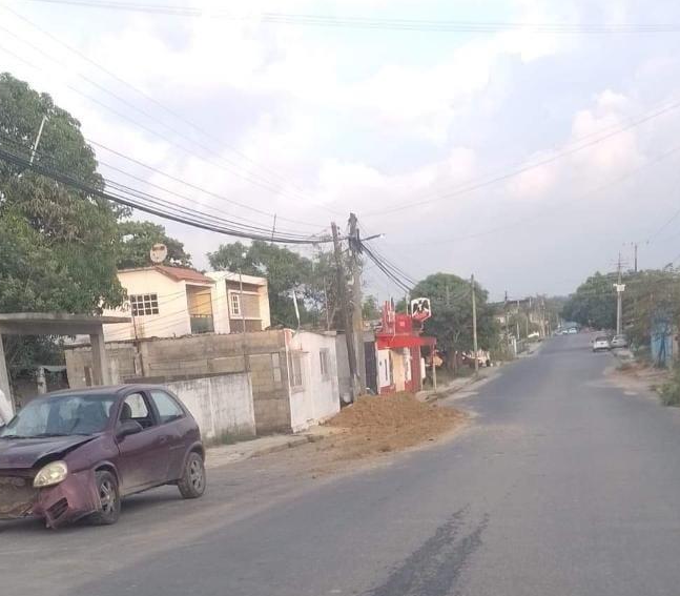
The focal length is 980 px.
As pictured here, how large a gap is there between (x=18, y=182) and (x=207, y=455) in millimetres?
8742

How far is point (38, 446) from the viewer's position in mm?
10408

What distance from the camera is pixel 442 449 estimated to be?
19403 mm

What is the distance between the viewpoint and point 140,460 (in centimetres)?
1149

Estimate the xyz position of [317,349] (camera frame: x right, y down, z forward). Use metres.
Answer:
(-0.74, 1.70, 32.39)

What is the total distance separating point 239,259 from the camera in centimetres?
6398

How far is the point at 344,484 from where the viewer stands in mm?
14247

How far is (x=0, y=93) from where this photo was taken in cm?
2349

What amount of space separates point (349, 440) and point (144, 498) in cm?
1078

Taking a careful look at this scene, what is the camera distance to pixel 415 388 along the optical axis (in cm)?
5275

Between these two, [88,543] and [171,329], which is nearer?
[88,543]

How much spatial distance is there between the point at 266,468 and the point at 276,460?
1.61m

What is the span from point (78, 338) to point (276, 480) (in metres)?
17.1

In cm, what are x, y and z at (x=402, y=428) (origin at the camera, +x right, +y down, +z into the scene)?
(162, 342, 2588)

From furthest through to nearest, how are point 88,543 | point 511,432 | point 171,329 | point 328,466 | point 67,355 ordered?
point 171,329
point 67,355
point 511,432
point 328,466
point 88,543

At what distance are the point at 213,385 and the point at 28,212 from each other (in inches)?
257

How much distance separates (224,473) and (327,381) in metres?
16.5

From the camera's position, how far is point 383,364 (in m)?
46.9

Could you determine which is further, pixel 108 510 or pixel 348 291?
pixel 348 291

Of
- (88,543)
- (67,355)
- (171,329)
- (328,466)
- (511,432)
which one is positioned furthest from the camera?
(171,329)

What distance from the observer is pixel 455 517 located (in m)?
10.4

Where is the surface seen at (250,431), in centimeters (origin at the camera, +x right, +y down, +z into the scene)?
(-229, 341, 2499)
